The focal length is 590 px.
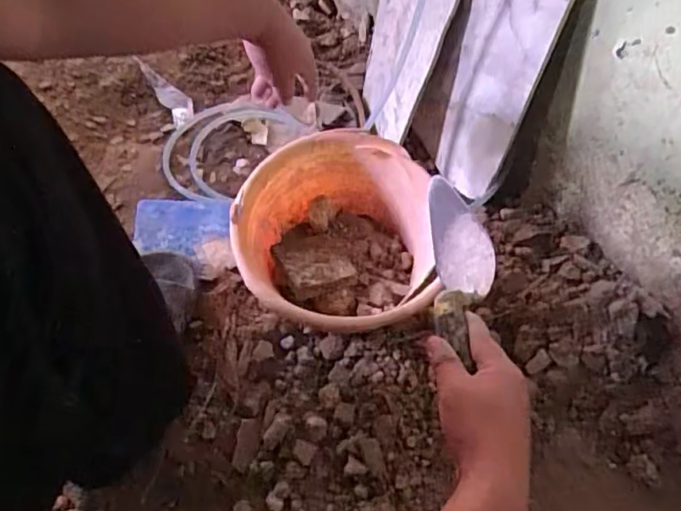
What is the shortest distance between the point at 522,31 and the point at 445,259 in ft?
0.939

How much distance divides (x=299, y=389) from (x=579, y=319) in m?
0.367

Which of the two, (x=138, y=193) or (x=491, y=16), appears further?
(x=138, y=193)

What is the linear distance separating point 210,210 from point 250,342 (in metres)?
0.216

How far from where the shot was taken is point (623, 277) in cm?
78.2

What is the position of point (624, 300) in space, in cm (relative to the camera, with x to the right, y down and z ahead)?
(36.4, 5.6, 76.0)

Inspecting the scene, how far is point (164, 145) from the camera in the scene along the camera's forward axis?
96.2 centimetres

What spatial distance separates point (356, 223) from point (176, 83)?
471mm

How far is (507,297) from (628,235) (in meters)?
0.167

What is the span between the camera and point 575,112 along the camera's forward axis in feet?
2.298

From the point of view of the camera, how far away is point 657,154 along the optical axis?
2.080ft

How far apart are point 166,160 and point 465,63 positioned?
48.5cm

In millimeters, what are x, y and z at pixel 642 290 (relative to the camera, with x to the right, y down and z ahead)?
(386, 44, 759)

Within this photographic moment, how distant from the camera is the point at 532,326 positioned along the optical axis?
0.761 metres

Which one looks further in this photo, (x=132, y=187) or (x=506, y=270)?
(x=132, y=187)

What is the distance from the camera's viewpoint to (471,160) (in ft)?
2.691

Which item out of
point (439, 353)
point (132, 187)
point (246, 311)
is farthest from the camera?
point (132, 187)

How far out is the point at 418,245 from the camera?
80.6 centimetres

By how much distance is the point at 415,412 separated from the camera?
74.5 centimetres

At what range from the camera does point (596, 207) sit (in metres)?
0.769

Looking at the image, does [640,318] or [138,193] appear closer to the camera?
[640,318]

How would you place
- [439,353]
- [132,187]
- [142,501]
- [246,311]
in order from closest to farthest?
[439,353]
[142,501]
[246,311]
[132,187]

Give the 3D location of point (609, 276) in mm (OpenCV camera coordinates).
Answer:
(356, 27, 784)
